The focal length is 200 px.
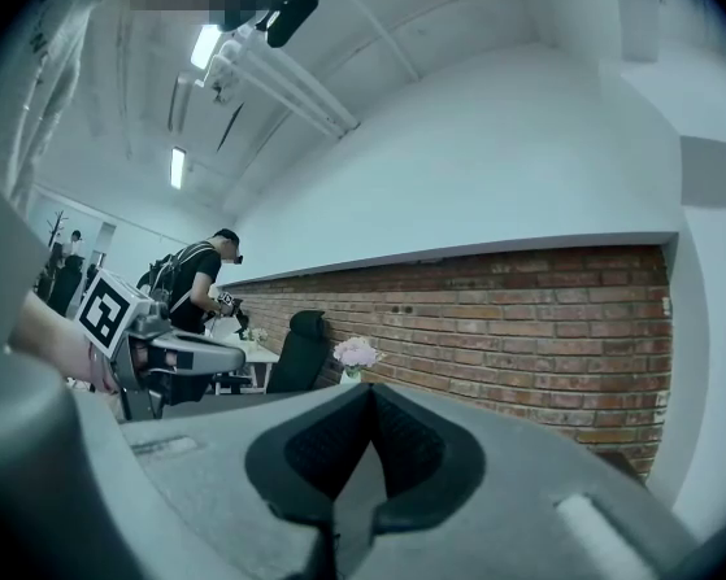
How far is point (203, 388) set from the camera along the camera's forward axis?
18.8cm

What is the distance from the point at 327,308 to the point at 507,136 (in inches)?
54.39

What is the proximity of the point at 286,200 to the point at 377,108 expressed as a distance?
4.533 ft

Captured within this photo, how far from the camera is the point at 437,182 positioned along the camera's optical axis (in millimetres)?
803

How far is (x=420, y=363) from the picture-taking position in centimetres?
80.4

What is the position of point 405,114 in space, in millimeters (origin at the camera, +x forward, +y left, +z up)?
(1095, -293, 1264)

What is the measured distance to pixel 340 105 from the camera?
135.2 cm

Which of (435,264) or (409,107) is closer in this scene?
(435,264)

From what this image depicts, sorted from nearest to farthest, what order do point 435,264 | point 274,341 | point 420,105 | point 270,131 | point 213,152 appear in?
point 435,264, point 420,105, point 274,341, point 270,131, point 213,152

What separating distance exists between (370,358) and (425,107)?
1559mm

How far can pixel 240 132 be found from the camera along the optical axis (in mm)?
2000

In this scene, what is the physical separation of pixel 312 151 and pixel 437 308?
2.38 meters

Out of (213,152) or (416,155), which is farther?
(213,152)

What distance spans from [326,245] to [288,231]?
0.72 meters

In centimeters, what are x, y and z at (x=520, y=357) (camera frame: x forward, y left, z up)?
(55.4, -55.3, -24.5)

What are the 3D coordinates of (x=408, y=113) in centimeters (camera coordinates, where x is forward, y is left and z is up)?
(108.1, -30.9, 126.5)

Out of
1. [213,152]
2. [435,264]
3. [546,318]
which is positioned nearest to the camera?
[546,318]

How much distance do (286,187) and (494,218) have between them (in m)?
2.46

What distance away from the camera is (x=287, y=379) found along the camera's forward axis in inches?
44.13

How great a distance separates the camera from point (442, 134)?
841mm

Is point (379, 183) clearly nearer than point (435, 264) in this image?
No

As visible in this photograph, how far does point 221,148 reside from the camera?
2.25 meters

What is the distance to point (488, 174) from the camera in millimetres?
637
